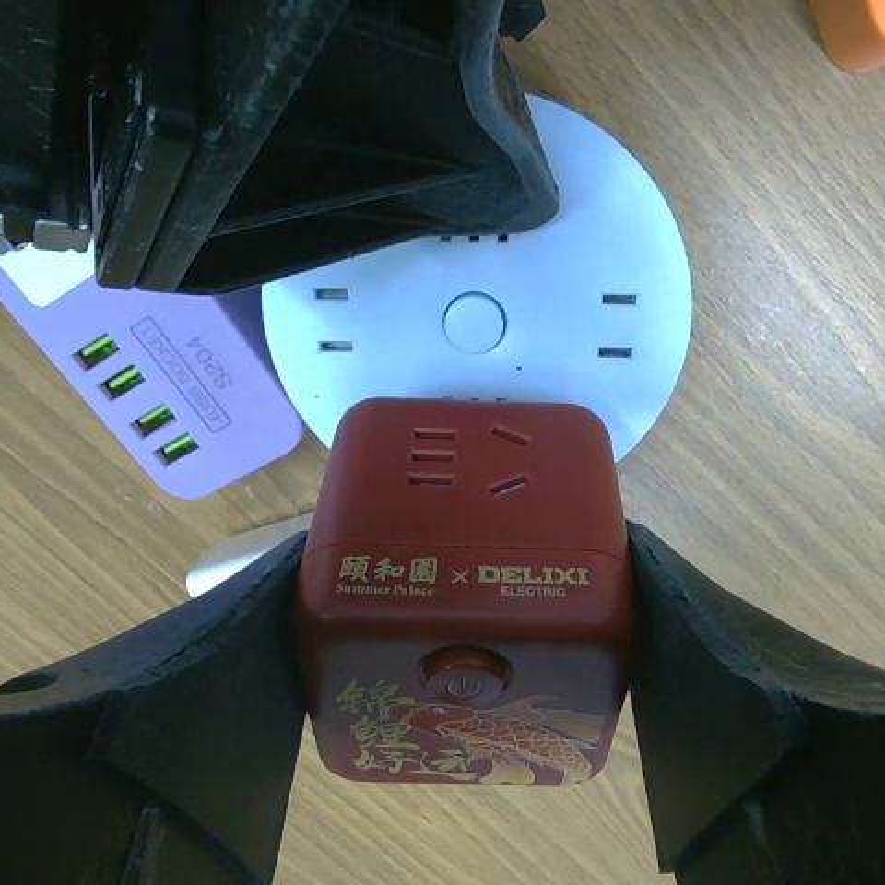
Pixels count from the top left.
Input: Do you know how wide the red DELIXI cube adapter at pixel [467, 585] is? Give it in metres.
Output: 0.052 m
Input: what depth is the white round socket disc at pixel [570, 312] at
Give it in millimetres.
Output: 166 mm
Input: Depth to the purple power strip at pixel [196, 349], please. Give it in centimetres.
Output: 17.9 cm
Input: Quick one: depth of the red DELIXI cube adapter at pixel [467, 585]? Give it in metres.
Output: 0.113 m
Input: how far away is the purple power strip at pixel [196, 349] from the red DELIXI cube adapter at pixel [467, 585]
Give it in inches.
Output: 4.2 in
